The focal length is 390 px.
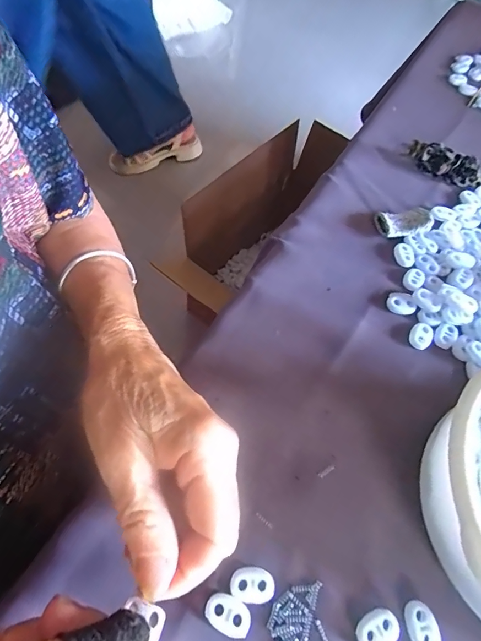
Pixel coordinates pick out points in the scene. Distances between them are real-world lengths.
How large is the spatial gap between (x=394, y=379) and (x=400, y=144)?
26.9 centimetres

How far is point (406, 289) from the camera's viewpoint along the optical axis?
0.311 meters

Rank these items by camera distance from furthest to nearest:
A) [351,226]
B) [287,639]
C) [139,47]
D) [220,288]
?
[139,47], [220,288], [351,226], [287,639]

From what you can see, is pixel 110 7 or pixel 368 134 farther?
pixel 110 7

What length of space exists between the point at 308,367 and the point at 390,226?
0.497ft

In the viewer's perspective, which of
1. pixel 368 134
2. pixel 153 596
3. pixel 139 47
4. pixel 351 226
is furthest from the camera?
pixel 139 47

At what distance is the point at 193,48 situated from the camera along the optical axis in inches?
62.54

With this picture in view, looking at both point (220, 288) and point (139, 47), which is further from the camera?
point (139, 47)

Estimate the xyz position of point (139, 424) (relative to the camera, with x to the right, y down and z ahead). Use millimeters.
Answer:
(-45, 46, 173)

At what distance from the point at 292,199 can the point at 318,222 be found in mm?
598

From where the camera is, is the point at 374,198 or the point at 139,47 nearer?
the point at 374,198

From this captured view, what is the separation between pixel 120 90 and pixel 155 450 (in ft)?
3.146

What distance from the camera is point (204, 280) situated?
0.697m

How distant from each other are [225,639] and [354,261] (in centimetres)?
26.6

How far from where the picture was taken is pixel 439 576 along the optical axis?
218 millimetres

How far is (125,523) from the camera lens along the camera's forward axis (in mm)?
161

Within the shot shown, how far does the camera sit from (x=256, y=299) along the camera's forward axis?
0.296m

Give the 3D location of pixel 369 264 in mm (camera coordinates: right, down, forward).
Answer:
(107, -47, 326)

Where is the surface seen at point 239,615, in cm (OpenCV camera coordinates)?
(0.0, 14.9, 19.8)

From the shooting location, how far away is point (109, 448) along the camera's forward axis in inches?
6.76

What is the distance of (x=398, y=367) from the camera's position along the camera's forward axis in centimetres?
28.2

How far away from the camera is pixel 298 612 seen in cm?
20.4

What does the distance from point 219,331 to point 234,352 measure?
20 millimetres
